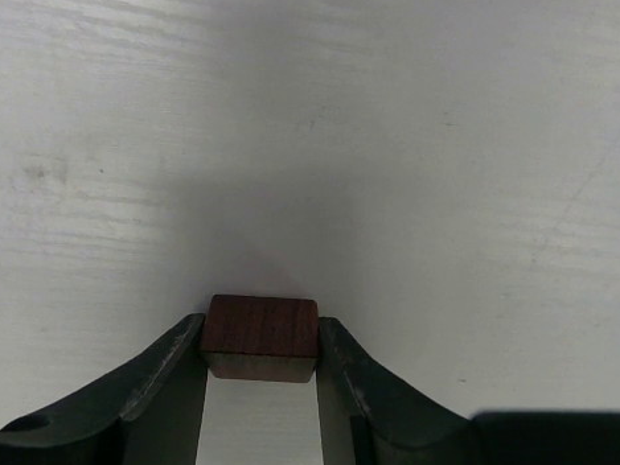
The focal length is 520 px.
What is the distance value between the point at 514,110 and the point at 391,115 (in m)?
0.03

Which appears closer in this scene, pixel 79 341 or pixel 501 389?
pixel 79 341

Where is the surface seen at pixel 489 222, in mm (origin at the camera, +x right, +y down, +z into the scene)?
(50, -3, 147)

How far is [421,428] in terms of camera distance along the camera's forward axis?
0.229ft

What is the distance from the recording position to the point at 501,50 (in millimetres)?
132

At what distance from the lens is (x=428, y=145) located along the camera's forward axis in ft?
0.45

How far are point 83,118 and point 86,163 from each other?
1.1cm

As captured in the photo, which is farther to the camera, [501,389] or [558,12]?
[501,389]

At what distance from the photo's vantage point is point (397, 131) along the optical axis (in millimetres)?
135

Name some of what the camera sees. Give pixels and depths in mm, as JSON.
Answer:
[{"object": "small reddish-brown wood block", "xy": [259, 334], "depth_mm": 130}]

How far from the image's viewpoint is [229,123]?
5.09 inches

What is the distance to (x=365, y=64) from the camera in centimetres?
12.9

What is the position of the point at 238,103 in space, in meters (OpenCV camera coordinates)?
(-0.018, -0.031, 0.128)

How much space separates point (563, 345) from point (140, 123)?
14.2cm

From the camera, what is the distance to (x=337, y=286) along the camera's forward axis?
0.15 metres

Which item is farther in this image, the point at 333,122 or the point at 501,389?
the point at 501,389

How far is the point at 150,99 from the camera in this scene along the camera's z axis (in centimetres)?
12.5

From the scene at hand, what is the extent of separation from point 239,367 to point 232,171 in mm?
52
